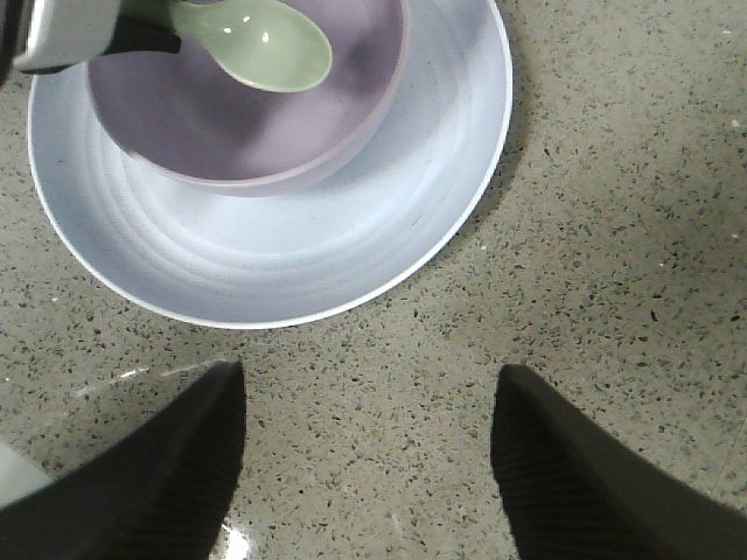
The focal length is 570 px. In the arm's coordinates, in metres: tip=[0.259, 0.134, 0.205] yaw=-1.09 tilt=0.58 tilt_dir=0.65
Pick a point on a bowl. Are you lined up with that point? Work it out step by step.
Bowl: at (218, 134)
Going straight down, the gripper lands at: (399, 390)
Gap right in the picture ~ -0.086 m
Gap up in the picture ~ 0.118 m
Picture right, in the arm's axes = (cos(yaw), sin(yaw)) = (cos(-1.09), sin(-1.09)) = (0.462, -0.887)
Picture up, in the arm's axes = (-sin(yaw), cos(yaw)) = (0.887, 0.462)
Move = gap right * picture right + gap up * picture up = -0.086 * (0.462, -0.887) + 0.118 * (0.887, 0.462) = (0.065, 0.131) m
New position = tip + move = (0.259, 0.134) + (0.065, 0.131) = (0.324, 0.265) m
Distance to move = sqrt(0.065**2 + 0.131**2) = 0.146 m
Lined up (within 0.02 m)? 0.146 >= 0.02, so no
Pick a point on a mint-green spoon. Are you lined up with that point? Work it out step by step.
Mint-green spoon: at (263, 41)
Going straight down, the gripper lands at: (399, 390)
Gap right in the picture ~ -0.050 m
Gap up in the picture ~ 0.131 m
Picture right, in the arm's axes = (cos(yaw), sin(yaw)) = (cos(-1.09), sin(-1.09)) = (0.462, -0.887)
Picture up, in the arm's axes = (-sin(yaw), cos(yaw)) = (0.887, 0.462)
Move = gap right * picture right + gap up * picture up = -0.050 * (0.462, -0.887) + 0.131 * (0.887, 0.462) = (0.093, 0.105) m
New position = tip + move = (0.259, 0.134) + (0.093, 0.105) = (0.352, 0.239) m
Distance to move = sqrt(0.093**2 + 0.105**2) = 0.140 m
Lined up (within 0.02 m)? 0.140 >= 0.02, so no
